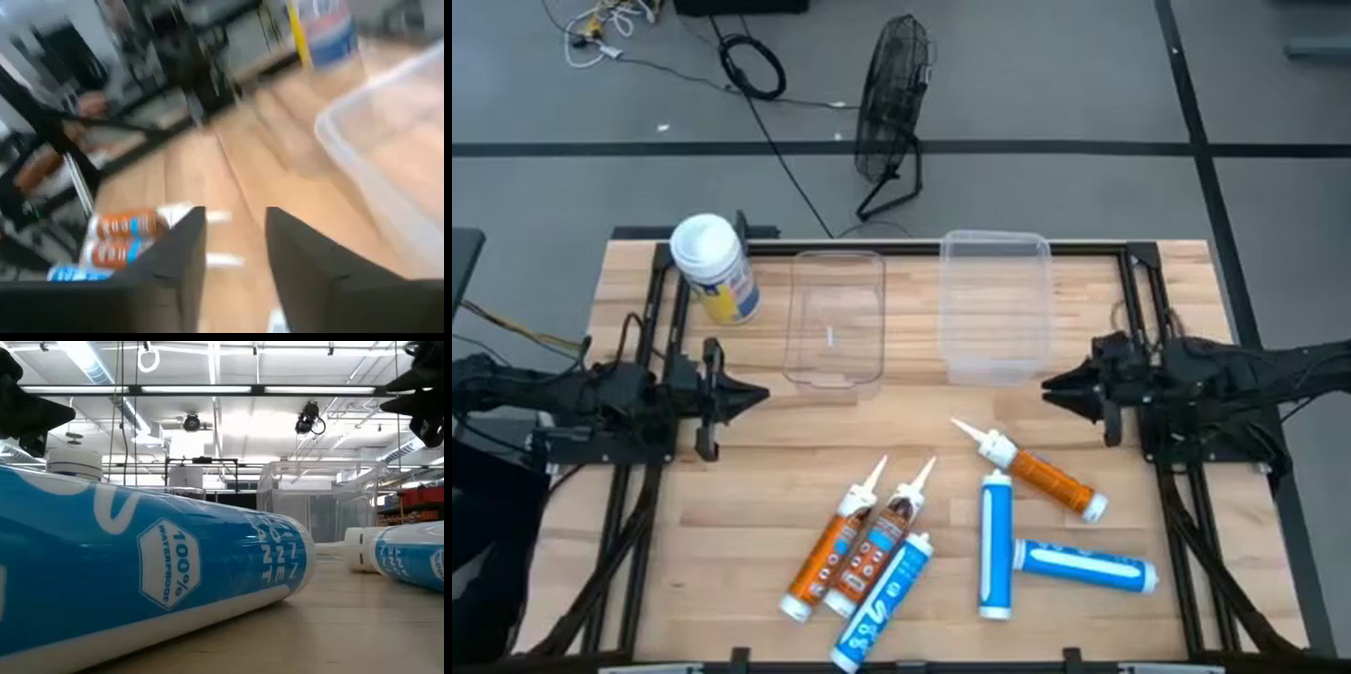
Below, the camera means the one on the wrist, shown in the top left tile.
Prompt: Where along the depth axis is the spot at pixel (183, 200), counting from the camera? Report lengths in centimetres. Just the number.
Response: 52.4

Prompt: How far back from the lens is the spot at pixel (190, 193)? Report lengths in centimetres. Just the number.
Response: 53.3

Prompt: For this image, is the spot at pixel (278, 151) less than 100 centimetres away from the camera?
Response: yes

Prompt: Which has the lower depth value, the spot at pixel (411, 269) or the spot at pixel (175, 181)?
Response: spot at pixel (411, 269)

